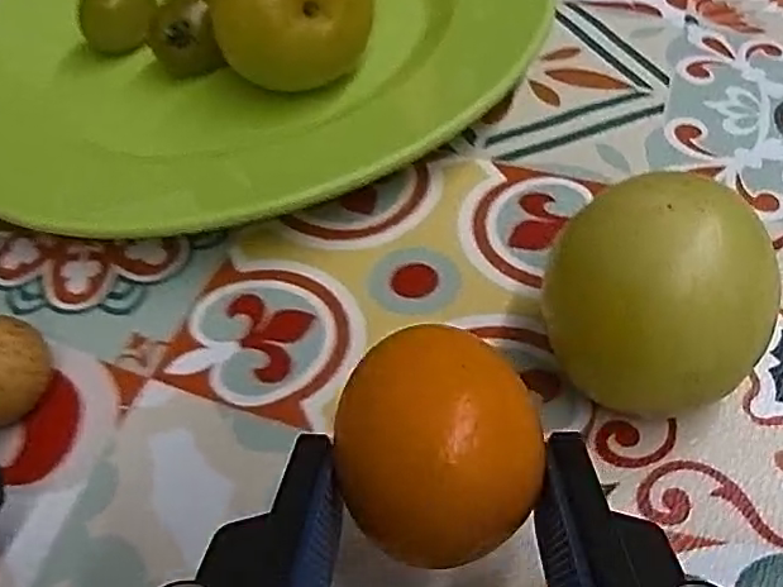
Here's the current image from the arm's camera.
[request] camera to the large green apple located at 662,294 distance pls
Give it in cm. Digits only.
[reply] 13.4
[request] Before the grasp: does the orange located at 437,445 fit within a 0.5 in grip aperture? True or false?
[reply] False.
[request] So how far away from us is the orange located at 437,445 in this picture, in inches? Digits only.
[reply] 4.1
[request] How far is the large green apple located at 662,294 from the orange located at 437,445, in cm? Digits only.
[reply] 5.3
